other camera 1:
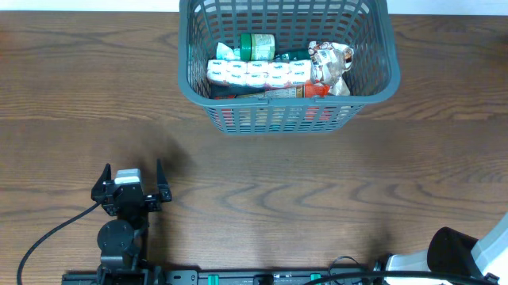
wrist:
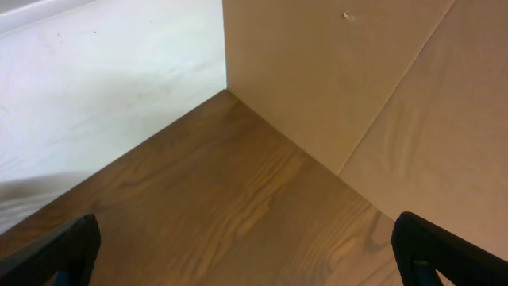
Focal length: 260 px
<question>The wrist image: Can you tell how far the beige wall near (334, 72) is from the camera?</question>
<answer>I'd say 0.457 metres.</answer>
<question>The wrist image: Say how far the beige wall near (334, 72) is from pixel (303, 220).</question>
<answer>That's roughly 0.322 metres.</answer>
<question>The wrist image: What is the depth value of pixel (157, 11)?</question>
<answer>About 0.477 metres from the camera.</answer>
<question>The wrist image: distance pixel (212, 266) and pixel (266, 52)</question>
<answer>I'd say 0.462 metres.</answer>
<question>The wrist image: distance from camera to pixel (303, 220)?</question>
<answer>I'd estimate 0.574 metres.</answer>
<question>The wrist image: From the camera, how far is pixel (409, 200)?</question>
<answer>Roughly 0.505 metres.</answer>
